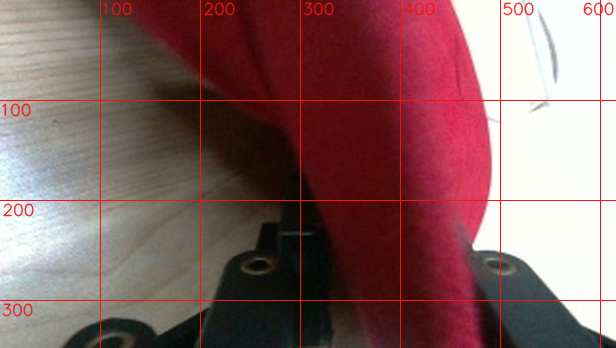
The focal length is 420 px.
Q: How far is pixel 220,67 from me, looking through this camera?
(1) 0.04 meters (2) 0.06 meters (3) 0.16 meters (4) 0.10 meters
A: (4) 0.10 meters
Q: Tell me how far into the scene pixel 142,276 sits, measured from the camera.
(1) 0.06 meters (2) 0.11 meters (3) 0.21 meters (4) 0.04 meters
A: (2) 0.11 meters
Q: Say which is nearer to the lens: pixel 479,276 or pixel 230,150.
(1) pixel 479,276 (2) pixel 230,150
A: (1) pixel 479,276
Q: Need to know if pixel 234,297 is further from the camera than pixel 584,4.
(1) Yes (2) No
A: (2) No
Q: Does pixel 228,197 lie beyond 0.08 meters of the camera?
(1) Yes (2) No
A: (1) Yes
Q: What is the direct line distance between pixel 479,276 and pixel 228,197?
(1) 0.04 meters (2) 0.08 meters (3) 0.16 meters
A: (2) 0.08 meters
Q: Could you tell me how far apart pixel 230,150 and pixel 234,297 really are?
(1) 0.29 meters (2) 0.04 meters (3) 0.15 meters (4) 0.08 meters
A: (4) 0.08 meters
